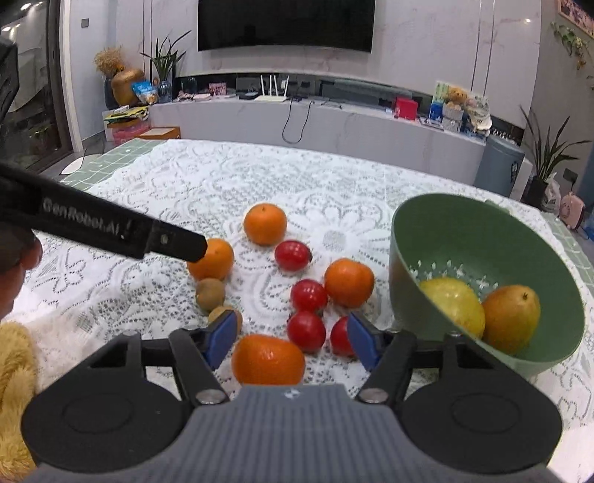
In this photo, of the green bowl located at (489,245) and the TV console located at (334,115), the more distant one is the TV console.
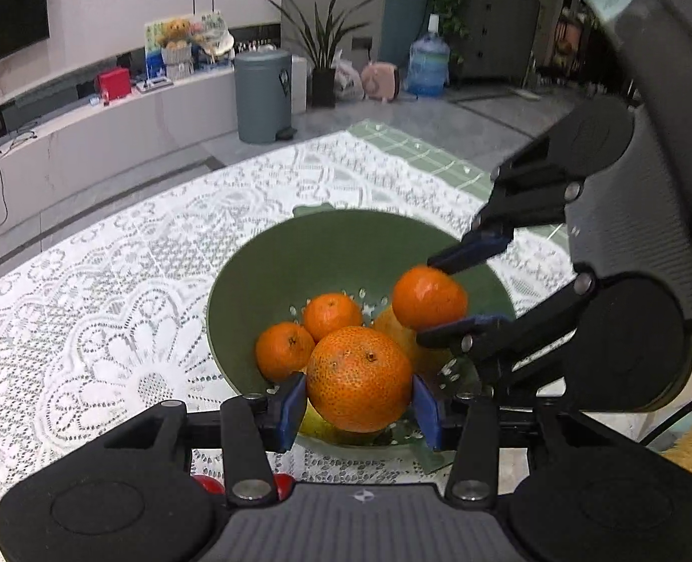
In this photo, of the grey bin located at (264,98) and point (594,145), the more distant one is the grey bin located at (264,98).
